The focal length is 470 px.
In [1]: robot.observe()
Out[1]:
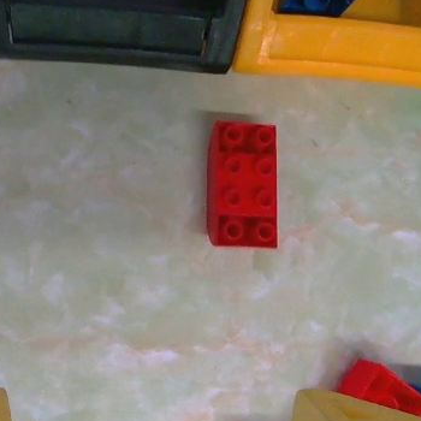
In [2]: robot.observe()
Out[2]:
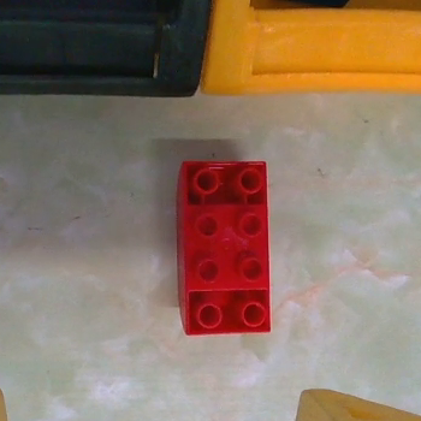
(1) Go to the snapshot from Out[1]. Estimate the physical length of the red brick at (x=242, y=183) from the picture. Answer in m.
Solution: 0.063 m
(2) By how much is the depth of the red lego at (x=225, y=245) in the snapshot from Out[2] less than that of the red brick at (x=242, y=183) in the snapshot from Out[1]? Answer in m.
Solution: 0.062 m
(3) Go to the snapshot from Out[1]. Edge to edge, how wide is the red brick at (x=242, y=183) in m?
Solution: 0.035 m
